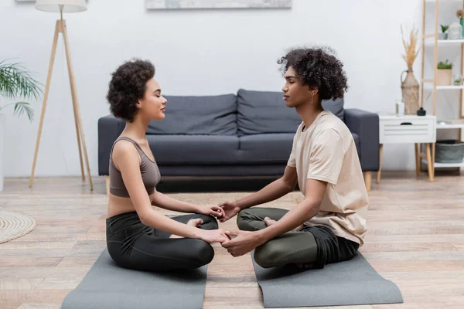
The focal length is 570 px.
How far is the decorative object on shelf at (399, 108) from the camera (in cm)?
475.0
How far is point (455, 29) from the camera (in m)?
4.777
